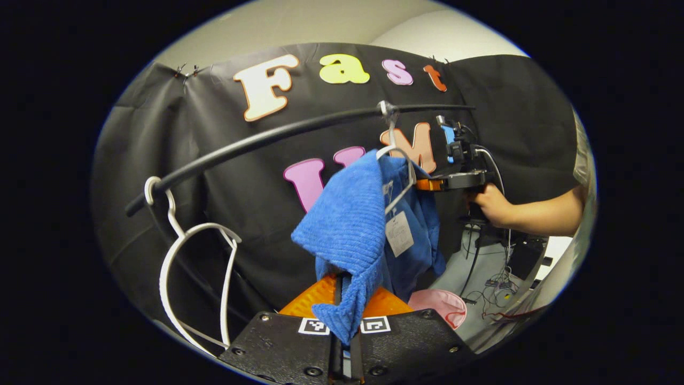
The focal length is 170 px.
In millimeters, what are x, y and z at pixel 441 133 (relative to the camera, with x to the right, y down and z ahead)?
(543, -378, 756)

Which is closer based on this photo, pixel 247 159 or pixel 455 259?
pixel 247 159

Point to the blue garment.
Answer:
[363,225]

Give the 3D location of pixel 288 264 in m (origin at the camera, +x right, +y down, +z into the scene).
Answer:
(-0.201, 0.299, 0.584)

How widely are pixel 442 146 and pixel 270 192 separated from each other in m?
0.86

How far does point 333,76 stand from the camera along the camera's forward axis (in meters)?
0.55

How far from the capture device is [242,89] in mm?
459

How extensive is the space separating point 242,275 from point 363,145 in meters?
0.74

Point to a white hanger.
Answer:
(411,172)

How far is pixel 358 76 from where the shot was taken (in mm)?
579

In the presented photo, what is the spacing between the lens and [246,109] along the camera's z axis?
1.594 feet

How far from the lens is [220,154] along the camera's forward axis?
0.14 meters

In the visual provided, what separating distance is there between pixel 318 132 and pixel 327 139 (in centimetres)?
4.4

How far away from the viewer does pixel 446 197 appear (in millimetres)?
805

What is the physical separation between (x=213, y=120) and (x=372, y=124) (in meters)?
0.64

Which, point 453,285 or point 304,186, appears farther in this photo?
point 453,285

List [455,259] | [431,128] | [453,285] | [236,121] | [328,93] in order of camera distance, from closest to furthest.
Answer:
[236,121] → [328,93] → [431,128] → [453,285] → [455,259]

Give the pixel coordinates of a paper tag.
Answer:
[399, 233]

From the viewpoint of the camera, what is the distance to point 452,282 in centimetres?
96.4

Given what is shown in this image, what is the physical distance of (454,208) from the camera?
83.4 cm

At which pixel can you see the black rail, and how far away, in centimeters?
(278, 136), 17.1 centimeters
